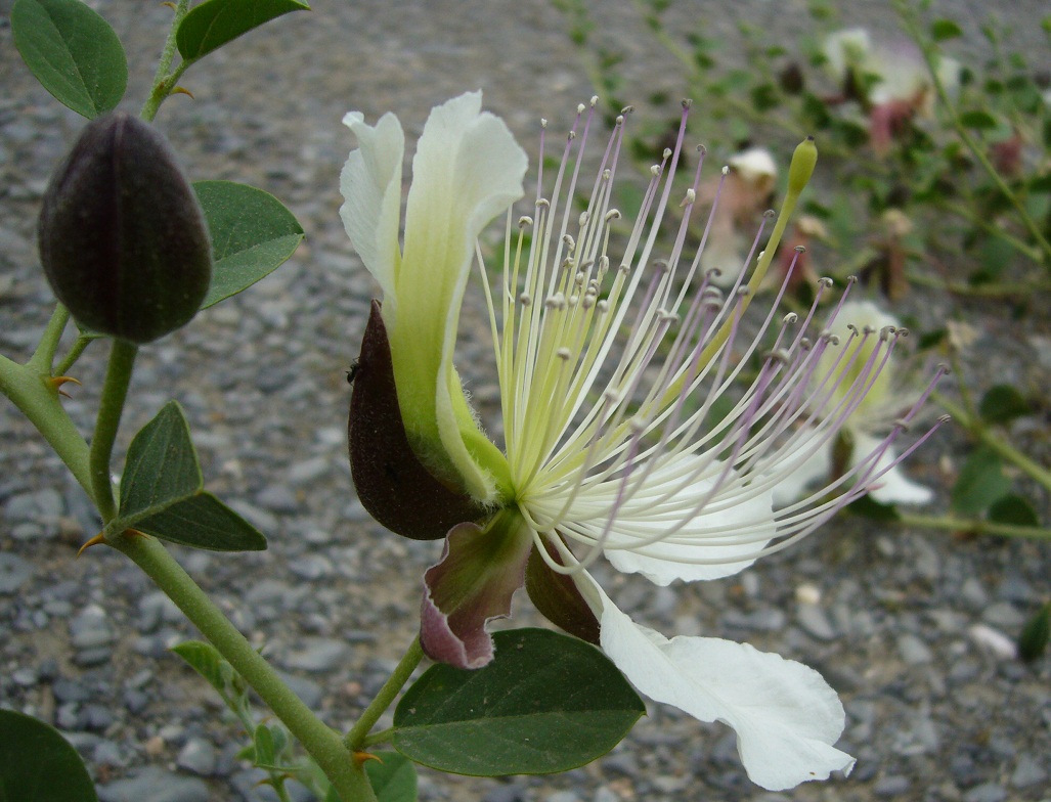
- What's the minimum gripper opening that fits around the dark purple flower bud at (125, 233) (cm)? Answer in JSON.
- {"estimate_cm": 1.4}
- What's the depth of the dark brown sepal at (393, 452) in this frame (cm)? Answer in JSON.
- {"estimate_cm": 11.3}
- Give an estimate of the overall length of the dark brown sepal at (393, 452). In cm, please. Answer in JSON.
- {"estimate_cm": 1.8}
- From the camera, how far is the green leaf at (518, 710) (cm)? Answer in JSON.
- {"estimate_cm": 11.7}
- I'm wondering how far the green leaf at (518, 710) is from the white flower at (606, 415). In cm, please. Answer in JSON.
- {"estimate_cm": 2.4}
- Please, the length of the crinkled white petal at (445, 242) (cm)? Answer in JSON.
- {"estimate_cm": 2.9}
